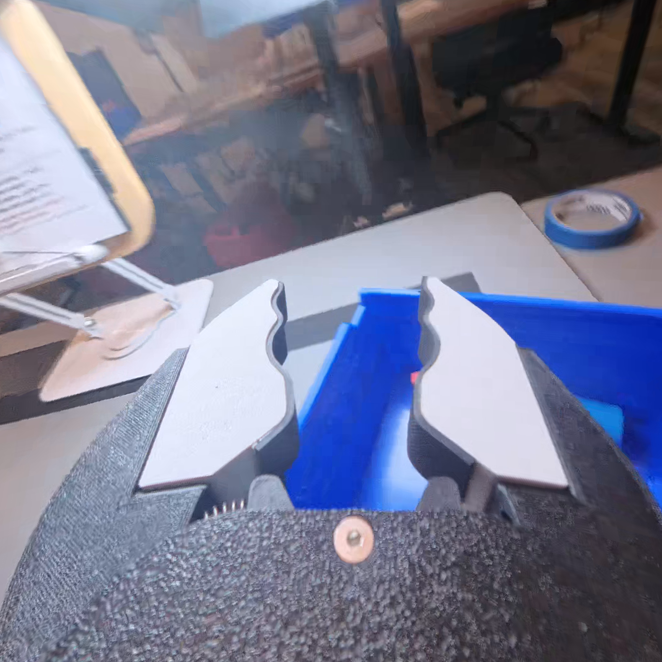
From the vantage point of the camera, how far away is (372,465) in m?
0.28

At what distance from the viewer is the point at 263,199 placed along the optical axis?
1.75 metres

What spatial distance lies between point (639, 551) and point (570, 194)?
1.605ft

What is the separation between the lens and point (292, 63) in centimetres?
124.5

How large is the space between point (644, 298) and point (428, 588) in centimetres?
41.1

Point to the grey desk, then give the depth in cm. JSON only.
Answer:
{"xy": [387, 246], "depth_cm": 44.7}

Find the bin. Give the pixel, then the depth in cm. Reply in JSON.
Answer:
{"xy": [605, 359], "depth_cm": 20.9}

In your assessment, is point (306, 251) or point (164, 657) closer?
point (164, 657)

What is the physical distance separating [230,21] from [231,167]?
1515 millimetres

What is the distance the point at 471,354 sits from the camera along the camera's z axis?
0.09 meters

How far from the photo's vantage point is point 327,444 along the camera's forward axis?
23.2cm

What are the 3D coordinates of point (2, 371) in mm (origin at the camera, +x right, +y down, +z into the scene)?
(-498, 57, 561)

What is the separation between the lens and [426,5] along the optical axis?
4.462ft

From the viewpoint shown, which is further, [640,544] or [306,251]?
[306,251]

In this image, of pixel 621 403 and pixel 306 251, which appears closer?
pixel 621 403

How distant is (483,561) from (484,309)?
0.20m

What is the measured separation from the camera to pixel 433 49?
143.4 cm

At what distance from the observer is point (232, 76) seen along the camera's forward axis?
4.044 feet

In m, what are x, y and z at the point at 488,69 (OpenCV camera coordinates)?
(0.765, -1.271, 1.475)
